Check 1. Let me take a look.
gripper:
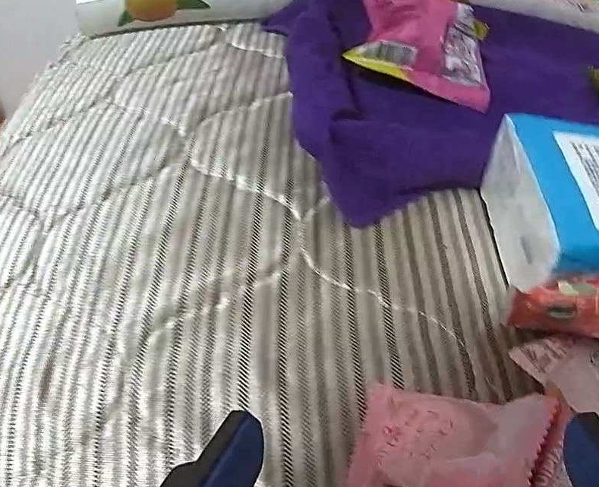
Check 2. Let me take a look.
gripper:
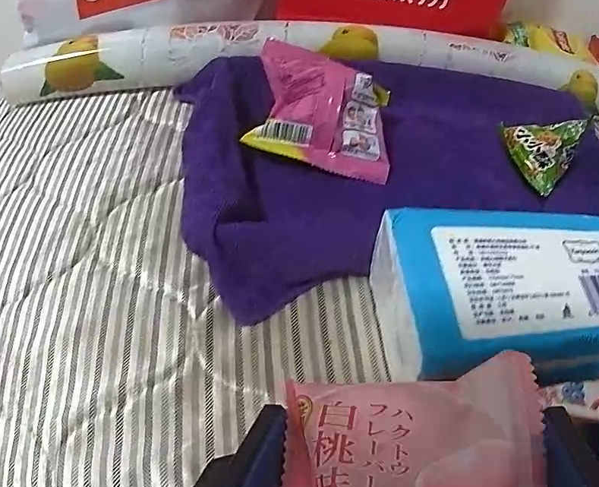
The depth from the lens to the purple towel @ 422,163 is 349 mm.
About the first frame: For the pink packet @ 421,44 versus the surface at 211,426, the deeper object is the pink packet @ 421,44.
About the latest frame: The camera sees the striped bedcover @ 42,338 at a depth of 238 mm.
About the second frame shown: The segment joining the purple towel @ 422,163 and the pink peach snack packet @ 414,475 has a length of 284 mm.
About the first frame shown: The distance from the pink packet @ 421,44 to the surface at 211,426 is 262 mm.
